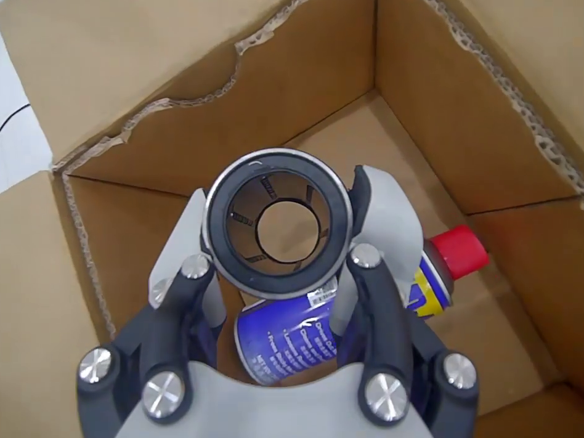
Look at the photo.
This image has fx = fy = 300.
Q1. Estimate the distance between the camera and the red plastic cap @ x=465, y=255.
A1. It's 19.8 cm away.

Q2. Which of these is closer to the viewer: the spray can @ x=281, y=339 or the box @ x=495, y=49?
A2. The nearer one is the box.

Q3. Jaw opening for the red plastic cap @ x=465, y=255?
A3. Looks like 2.8 cm.

